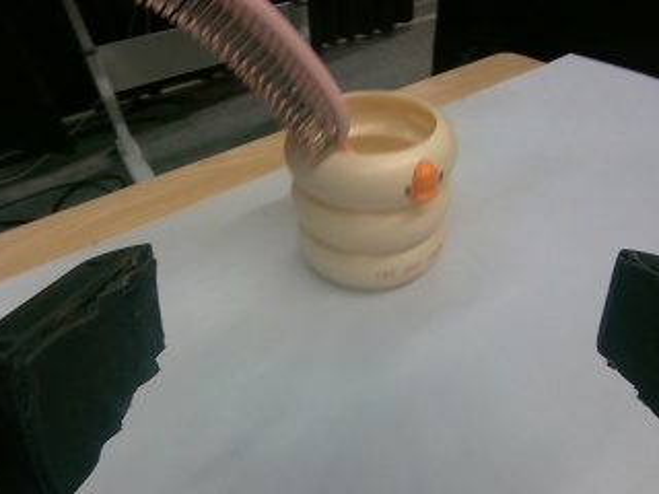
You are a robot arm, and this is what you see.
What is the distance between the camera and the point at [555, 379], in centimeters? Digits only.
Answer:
24.0
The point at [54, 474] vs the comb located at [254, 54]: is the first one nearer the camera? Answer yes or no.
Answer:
yes
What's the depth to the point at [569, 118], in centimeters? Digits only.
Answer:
45.2
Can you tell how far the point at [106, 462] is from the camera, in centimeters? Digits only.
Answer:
22.3
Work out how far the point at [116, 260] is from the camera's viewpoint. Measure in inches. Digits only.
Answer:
3.2
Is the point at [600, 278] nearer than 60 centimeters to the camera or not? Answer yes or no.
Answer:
yes
